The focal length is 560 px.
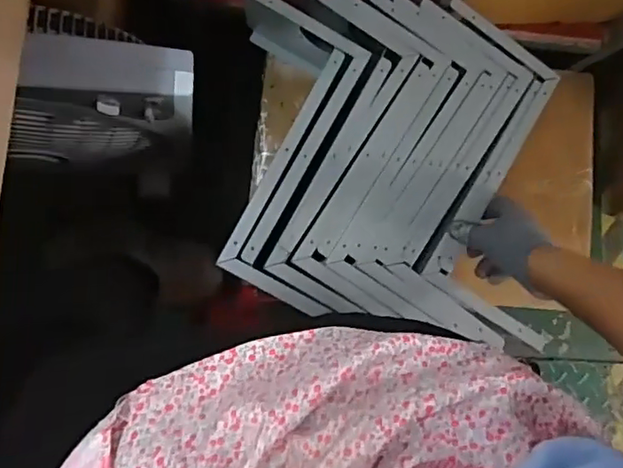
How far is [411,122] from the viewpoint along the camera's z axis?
0.601 m

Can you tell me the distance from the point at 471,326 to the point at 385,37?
326mm

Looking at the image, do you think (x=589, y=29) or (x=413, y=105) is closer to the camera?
(x=413, y=105)

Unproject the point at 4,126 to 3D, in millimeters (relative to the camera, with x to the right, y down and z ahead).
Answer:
(-187, -68, 357)

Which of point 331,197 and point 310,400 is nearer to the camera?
point 310,400

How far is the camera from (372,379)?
387 mm

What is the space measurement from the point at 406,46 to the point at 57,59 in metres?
0.344

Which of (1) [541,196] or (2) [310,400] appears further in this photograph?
(1) [541,196]

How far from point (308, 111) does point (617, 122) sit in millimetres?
668

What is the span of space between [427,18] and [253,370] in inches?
16.52

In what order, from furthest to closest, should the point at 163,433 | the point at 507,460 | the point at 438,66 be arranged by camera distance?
1. the point at 438,66
2. the point at 163,433
3. the point at 507,460

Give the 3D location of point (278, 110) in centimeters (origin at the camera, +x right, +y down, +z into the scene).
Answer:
(-4.3, -17.0, 75.7)

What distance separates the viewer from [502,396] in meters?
0.339

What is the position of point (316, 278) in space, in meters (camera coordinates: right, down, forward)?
(0.008, 0.044, 0.597)

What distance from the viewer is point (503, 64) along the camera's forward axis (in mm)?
602

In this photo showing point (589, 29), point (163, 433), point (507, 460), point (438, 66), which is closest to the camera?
point (507, 460)

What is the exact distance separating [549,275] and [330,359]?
0.214 metres

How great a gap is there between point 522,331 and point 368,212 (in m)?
0.212

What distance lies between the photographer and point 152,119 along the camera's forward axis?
0.600 metres

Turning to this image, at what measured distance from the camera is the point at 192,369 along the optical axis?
0.391 meters

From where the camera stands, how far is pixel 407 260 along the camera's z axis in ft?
1.983

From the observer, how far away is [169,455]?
0.369m

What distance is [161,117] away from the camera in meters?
0.606
